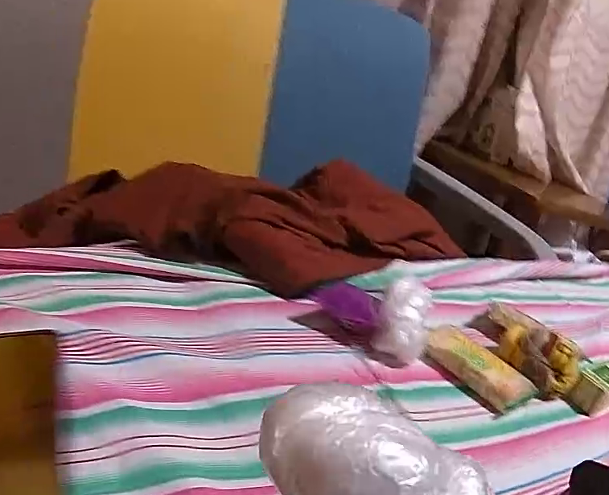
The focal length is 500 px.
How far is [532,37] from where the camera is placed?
1.223 meters

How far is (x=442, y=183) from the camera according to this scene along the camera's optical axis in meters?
1.073

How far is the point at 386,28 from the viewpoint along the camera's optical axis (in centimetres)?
106.4

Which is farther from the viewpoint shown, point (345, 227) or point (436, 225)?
point (436, 225)

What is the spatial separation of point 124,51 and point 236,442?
0.827 m

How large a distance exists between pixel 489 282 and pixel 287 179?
22.97 inches

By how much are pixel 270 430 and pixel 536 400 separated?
330 millimetres

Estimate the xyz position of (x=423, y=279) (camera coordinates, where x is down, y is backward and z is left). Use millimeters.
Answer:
(32, -501, -122)

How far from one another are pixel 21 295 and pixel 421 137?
45.64 inches

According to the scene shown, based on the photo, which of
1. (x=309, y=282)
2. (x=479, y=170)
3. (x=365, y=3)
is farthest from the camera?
(x=479, y=170)

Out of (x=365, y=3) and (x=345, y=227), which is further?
(x=365, y=3)

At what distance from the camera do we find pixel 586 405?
0.353 meters

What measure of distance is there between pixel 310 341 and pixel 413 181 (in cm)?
89.6

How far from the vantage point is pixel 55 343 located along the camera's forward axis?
0.239 m

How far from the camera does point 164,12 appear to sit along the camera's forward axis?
33.91 inches

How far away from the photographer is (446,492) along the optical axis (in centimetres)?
8.9

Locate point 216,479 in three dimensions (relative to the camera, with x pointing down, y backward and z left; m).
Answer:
(0.114, -0.231, 0.049)

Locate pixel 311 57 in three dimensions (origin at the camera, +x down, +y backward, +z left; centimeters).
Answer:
(-40.5, -99.7, 0.1)

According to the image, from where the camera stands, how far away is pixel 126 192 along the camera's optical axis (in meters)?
0.471

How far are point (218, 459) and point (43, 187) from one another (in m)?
0.796

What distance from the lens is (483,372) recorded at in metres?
0.341

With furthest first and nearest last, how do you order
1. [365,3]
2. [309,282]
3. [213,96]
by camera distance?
1. [365,3]
2. [213,96]
3. [309,282]
